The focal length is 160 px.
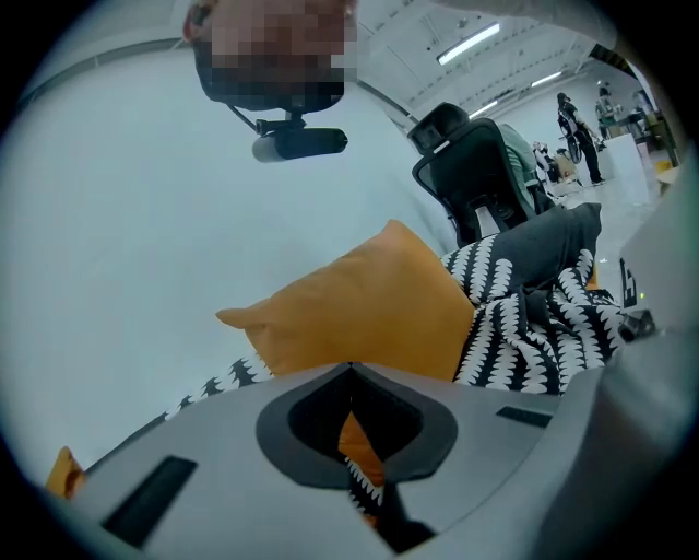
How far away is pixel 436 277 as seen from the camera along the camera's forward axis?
1.111ft

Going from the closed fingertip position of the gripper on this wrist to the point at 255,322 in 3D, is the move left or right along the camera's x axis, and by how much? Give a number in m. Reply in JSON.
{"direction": "left", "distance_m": 0.128}

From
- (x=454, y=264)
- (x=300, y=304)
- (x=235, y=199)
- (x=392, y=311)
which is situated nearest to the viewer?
(x=300, y=304)

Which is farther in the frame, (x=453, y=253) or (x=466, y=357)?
(x=453, y=253)

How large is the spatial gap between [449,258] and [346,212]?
0.402 meters

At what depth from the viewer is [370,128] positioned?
3.186 feet

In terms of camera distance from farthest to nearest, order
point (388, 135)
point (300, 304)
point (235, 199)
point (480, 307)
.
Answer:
point (388, 135) > point (480, 307) > point (235, 199) > point (300, 304)

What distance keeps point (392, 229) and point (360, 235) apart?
201 millimetres

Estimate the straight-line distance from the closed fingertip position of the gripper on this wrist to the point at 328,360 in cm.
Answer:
8.9

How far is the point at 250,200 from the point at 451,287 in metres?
0.554

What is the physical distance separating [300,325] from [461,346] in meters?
0.338

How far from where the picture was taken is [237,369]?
253 mm

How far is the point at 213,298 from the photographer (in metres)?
0.281

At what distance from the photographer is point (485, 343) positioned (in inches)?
11.41

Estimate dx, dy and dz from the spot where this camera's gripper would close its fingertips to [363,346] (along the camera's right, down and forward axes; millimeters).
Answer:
(9, 31, 89)

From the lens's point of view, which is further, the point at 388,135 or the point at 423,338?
the point at 388,135

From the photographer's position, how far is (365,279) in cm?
26.0

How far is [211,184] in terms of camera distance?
0.307 meters

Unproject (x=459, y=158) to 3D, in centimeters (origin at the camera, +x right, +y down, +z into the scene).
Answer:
(52.2, -57.9, 59.1)

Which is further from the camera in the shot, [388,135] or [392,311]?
[388,135]

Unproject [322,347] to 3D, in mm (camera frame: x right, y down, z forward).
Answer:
(-32, 81, 186)

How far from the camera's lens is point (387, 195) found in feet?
2.696

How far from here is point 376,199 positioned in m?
0.741

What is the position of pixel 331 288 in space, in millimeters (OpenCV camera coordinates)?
(-25, 12, 231)

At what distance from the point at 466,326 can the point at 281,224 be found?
0.546m

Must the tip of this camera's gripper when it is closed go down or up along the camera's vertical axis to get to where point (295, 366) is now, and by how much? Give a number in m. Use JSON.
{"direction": "down", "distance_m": 0.053}

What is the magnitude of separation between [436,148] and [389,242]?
684mm
